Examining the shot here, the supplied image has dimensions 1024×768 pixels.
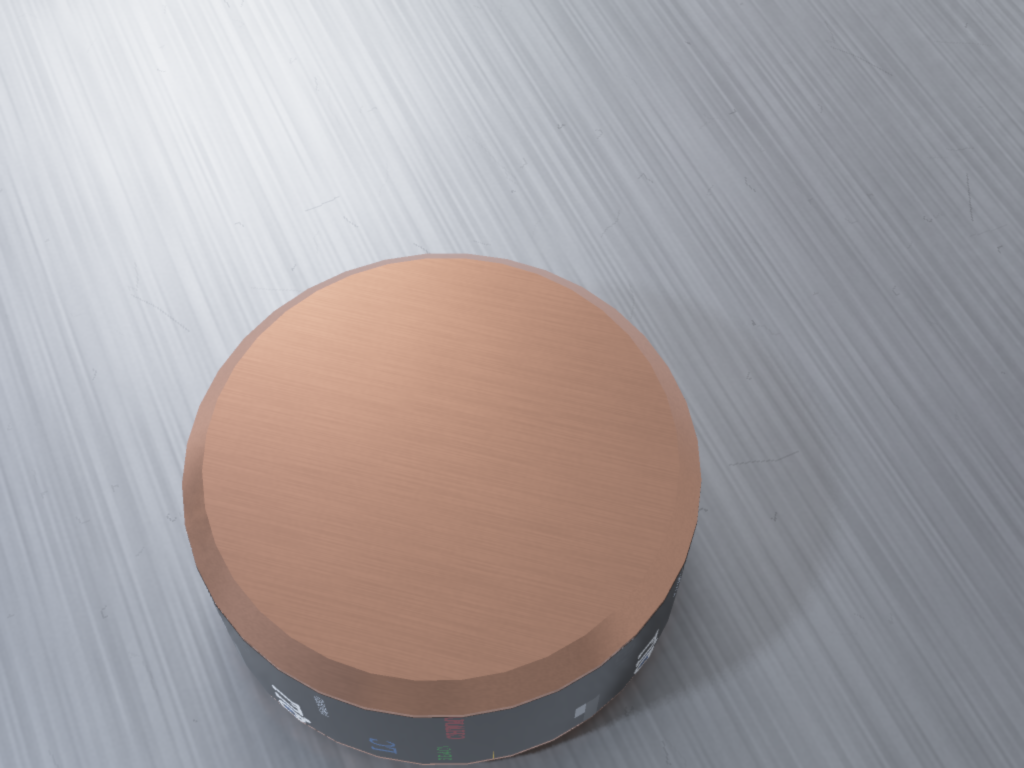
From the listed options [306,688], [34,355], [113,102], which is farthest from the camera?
[113,102]

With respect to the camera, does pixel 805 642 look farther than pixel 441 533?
Yes

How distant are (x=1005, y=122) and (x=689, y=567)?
0.132 m

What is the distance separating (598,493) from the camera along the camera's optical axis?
0.216 metres

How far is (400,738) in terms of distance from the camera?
0.699 feet

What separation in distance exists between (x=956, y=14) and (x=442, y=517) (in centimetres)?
19.1

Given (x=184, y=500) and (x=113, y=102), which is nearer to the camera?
(x=184, y=500)

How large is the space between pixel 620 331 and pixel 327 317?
0.165 feet

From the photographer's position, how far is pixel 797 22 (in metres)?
0.319

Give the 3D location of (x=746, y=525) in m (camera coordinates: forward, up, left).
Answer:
(0.252, -0.026, -0.043)

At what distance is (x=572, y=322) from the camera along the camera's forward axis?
0.233 metres

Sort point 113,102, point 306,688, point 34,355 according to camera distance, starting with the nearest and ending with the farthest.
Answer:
point 306,688 → point 34,355 → point 113,102

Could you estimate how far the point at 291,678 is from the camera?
0.675 ft

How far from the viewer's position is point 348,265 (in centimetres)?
28.2

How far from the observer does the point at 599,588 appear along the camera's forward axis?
20.8 centimetres

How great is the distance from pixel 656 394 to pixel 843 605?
0.181 feet

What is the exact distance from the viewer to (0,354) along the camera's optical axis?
0.886 feet

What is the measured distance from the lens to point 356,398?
0.225 meters

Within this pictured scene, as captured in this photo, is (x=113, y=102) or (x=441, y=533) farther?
(x=113, y=102)

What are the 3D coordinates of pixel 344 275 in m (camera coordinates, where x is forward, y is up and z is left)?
(0.240, 0.019, 0.030)

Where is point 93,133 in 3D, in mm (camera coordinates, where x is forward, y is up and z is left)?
(300, 55, 92)

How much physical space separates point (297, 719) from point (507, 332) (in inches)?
2.97

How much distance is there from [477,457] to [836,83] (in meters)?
0.144
